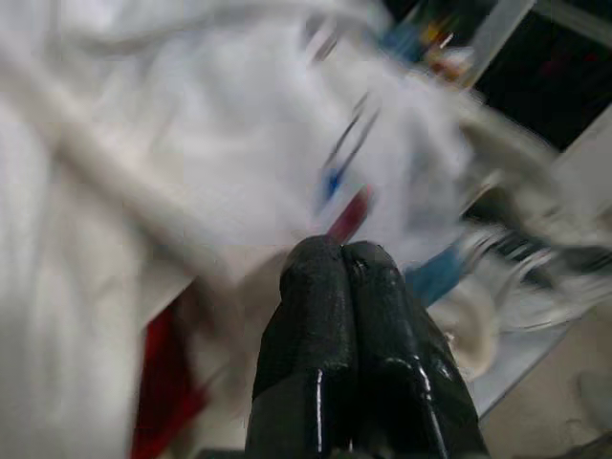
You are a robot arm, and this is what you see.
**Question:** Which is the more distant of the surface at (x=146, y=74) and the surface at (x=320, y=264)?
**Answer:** the surface at (x=146, y=74)

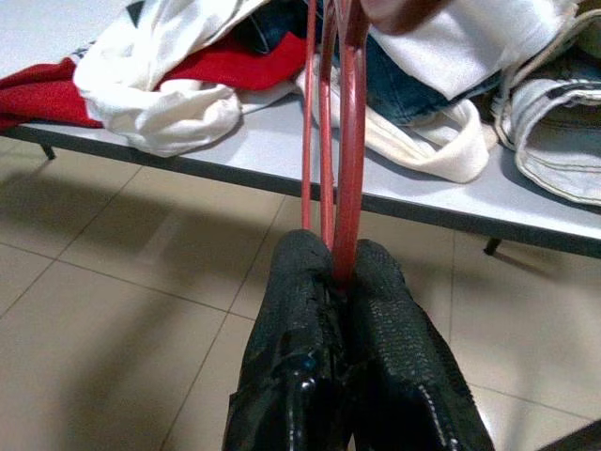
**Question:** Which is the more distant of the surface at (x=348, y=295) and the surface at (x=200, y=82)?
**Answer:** the surface at (x=200, y=82)

